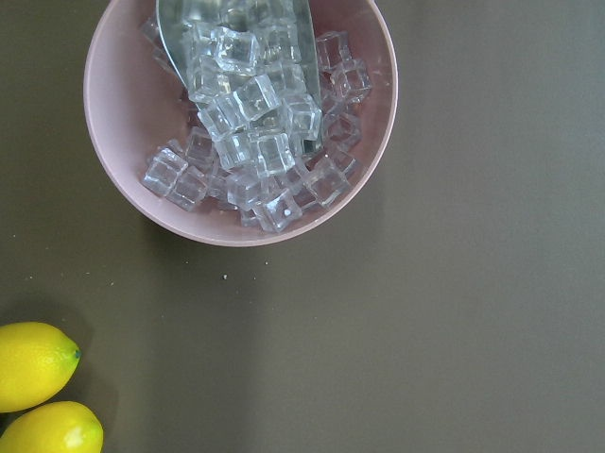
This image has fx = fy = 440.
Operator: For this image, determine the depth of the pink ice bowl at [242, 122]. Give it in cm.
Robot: 28.1 centimeters
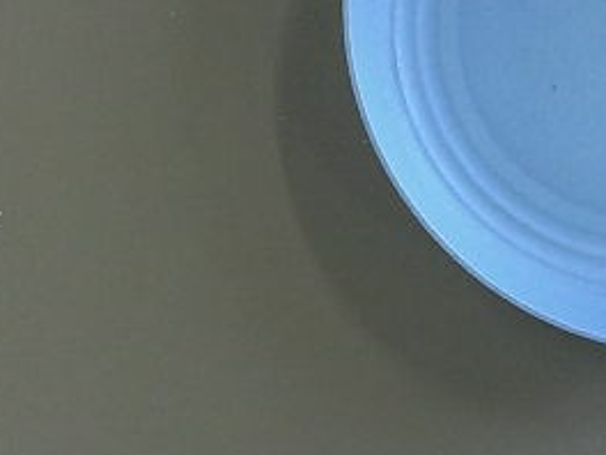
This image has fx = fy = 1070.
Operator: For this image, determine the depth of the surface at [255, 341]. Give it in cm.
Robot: 36.9 centimeters
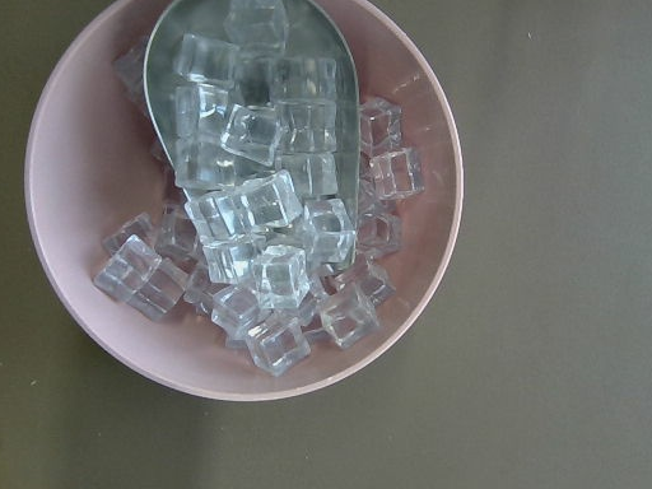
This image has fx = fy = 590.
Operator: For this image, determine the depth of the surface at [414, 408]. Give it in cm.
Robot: 37.3 centimeters
